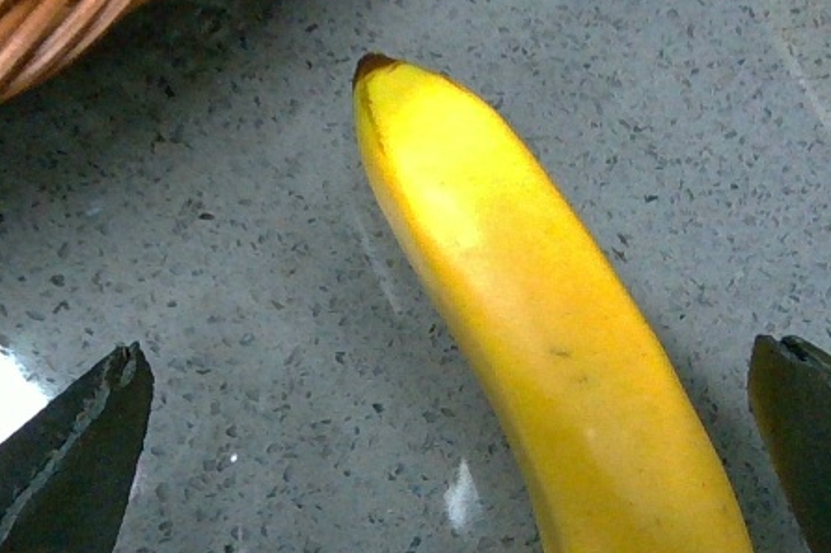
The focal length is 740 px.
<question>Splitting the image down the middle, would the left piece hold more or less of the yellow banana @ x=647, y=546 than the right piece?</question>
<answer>less</answer>
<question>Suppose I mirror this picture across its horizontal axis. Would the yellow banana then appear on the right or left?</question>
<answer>right</answer>
